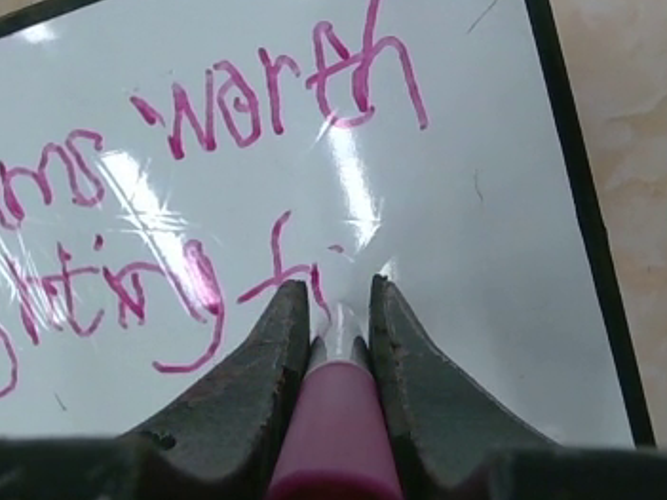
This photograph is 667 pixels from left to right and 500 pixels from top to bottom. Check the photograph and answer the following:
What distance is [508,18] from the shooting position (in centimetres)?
18.1

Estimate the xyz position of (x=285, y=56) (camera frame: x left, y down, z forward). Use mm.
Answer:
(13, -53, 201)

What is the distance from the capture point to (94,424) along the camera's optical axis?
0.881 ft

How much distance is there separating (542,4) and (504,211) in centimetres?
5.4

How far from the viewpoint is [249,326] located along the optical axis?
0.234m

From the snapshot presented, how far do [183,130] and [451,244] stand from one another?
0.084 meters

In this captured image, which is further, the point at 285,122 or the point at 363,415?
the point at 285,122

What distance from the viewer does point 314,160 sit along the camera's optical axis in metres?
0.209

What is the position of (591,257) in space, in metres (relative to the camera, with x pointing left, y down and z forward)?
(-0.069, 0.002, 0.196)

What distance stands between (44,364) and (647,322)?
211mm

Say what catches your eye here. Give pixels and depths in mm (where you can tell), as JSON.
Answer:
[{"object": "board", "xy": [502, 284], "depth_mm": 205}, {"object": "pink marker", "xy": [325, 466]}]

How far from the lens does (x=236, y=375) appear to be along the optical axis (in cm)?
10.4

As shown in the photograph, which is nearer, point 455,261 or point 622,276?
point 455,261

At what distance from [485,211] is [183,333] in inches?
4.16

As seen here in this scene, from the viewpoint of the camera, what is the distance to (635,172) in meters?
0.274

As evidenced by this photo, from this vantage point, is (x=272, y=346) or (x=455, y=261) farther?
(x=455, y=261)

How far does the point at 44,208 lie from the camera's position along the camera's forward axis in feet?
0.793

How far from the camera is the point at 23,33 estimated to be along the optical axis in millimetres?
221
